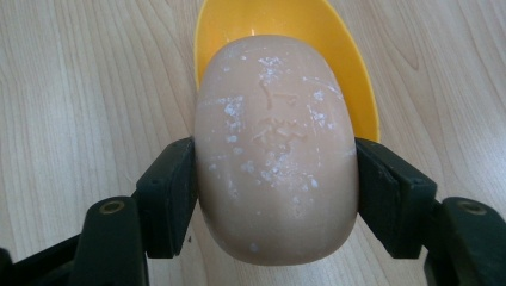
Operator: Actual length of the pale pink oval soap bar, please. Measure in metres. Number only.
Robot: 0.074
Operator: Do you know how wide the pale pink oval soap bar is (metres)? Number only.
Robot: 0.050
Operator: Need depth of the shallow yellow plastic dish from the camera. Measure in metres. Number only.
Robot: 0.132
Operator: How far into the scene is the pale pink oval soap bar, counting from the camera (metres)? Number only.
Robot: 0.075
